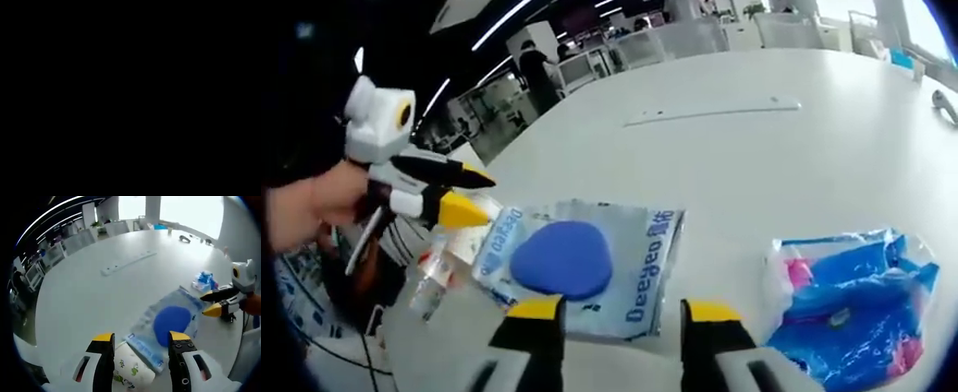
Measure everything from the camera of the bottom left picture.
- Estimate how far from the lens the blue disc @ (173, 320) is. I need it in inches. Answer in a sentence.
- The blue disc @ (173, 320) lies at roughly 7.2 in from the camera.
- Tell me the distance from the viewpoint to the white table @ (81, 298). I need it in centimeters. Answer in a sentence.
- Along the camera's viewing axis, the white table @ (81, 298) is 24.1 cm out.
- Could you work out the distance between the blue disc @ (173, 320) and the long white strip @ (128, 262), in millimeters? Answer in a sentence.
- The segment joining the blue disc @ (173, 320) and the long white strip @ (128, 262) has a length of 290 mm.
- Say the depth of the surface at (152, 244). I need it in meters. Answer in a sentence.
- The distance between the lens and the surface at (152, 244) is 0.504 m.
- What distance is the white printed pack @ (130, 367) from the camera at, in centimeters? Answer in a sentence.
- In camera coordinates, the white printed pack @ (130, 367) has a depth of 9.4 cm.
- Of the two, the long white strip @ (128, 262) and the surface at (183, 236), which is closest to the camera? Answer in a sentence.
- Out of the long white strip @ (128, 262) and the surface at (183, 236), closest to the camera is the long white strip @ (128, 262).
